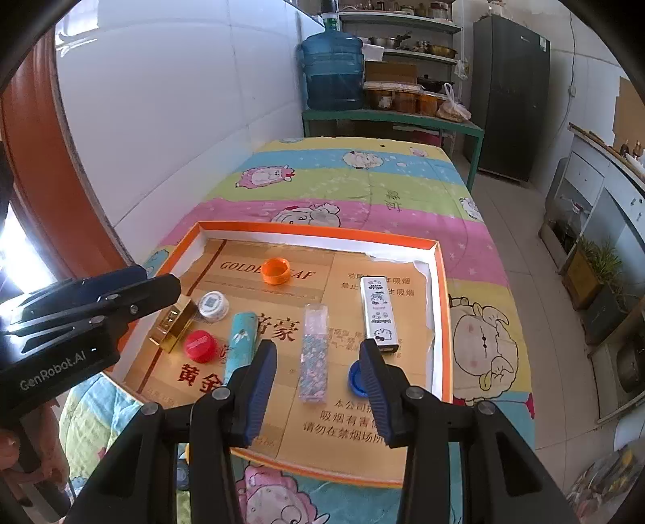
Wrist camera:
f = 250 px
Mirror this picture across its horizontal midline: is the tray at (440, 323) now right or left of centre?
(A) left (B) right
B
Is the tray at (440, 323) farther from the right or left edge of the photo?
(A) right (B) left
B
